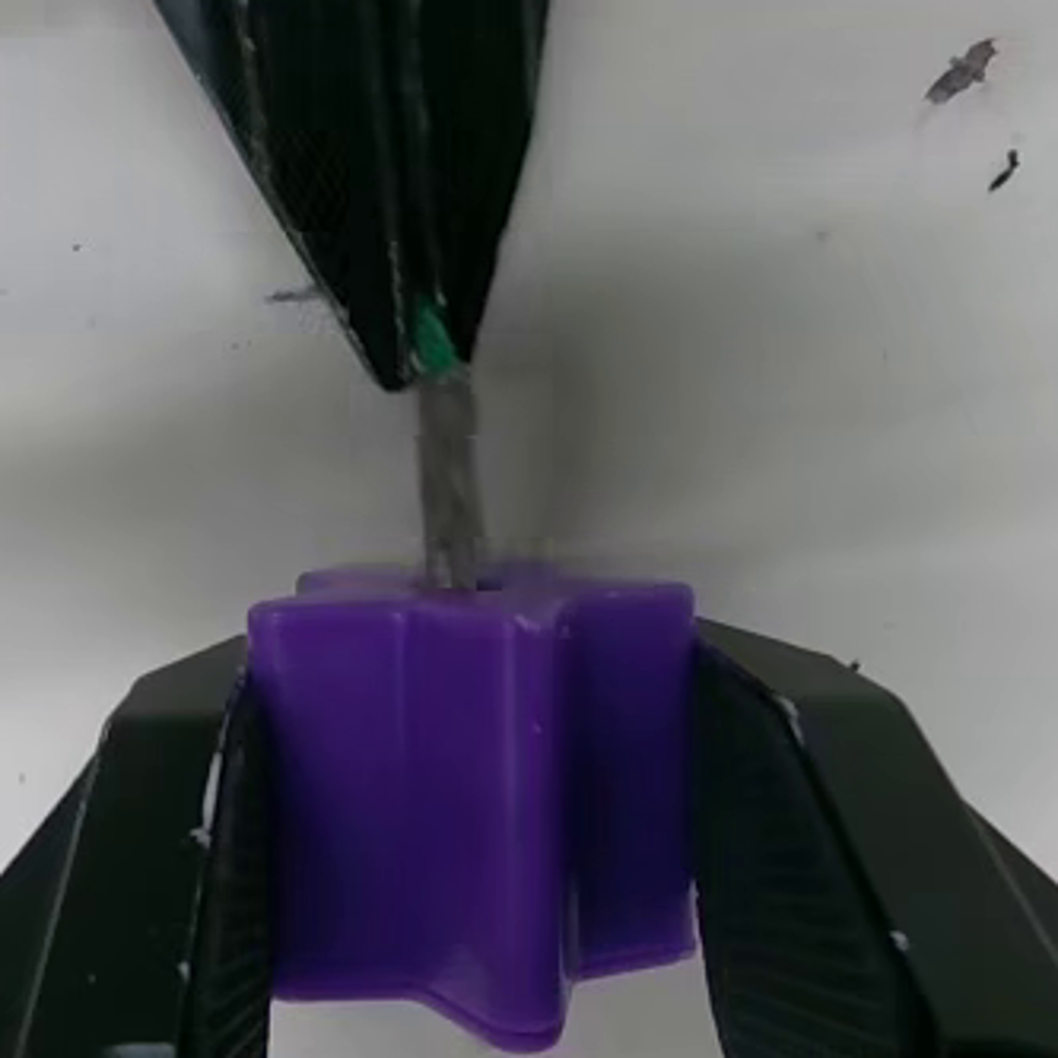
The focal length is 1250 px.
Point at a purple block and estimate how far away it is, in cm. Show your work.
Position in the image: (465, 792)
Opposite edges: (471, 592), (471, 1034)
Size in the image = 1034 - 592 = 442 px
Real size ≈ 2.9 cm
Depth = focal length * real size / size in the image = 1250 * 2.9 / 442 = 8.2 cm
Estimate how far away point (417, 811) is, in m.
0.083
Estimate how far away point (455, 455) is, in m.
0.101
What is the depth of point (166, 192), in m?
0.105
